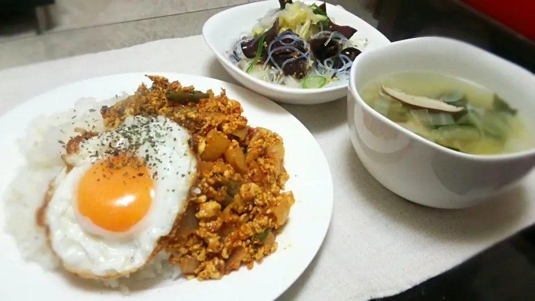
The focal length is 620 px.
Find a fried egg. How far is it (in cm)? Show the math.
Pixel: (120, 197)
Opposite edges: (65, 267), (176, 124)
Size in pixels = sqrt((176 - 65)^2 + (267 - 124)^2) = 181 px
Real size: about 10.5 cm
Distance = focal length * real size / size in pixels = 620 * 10.5 / 181 = 36.0 cm
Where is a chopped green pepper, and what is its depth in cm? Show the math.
Pixel: (187, 96)
Opposite edges: (167, 97), (209, 96)
Size in pixels = sqrt((209 - 167)^2 + (97 - 96)^2) = 42 px
Real size: about 2.9 cm
Distance = focal length * real size / size in pixels = 620 * 2.9 / 42 = 42.8 cm
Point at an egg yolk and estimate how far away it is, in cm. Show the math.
Pixel: (116, 192)
Opposite edges: (89, 219), (144, 163)
Size in pixels = sqrt((144 - 89)^2 + (219 - 163)^2) = 78 px
Real size: about 4.5 cm
Distance = focal length * real size / size in pixels = 620 * 4.5 / 78 = 35.8 cm
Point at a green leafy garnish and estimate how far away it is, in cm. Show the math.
Pixel: (257, 54)
Opposite edges: (248, 72), (264, 34)
Size in pixels = sqrt((264 - 248)^2 + (72 - 34)^2) = 41 px
Real size: about 3.1 cm
Distance = focal length * real size / size in pixels = 620 * 3.1 / 41 = 46.9 cm
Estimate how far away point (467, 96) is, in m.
0.40
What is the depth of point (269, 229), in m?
0.36
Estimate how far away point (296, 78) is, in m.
0.47
